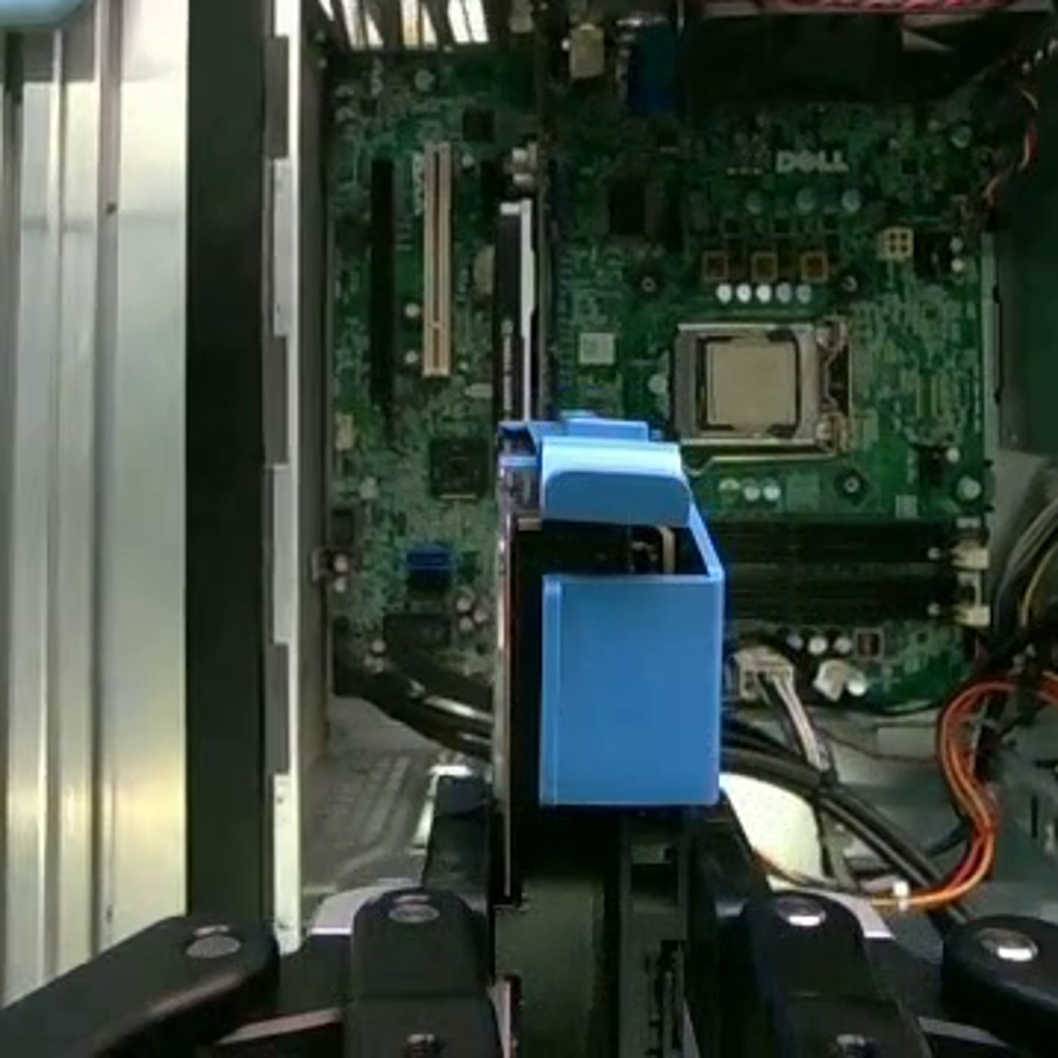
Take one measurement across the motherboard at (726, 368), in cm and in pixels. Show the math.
Physical span ≈ 24.2 cm
Edges: (334, 368), (982, 368)
Span in pixels = 982 − 334 = 648 px
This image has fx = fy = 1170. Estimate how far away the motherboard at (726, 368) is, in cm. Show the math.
Distance = focal length × physical span ÷ span in pixels = 1170 × 24.2 ÷ 648 = 43.7 cm
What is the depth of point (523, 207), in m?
0.372
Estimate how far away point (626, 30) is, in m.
0.411
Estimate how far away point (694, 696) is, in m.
0.125
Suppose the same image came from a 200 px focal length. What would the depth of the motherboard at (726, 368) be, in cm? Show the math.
Distance = focal length × physical span ÷ span in pixels = 200 × 24.2 ÷ 648 = 7.5 cm
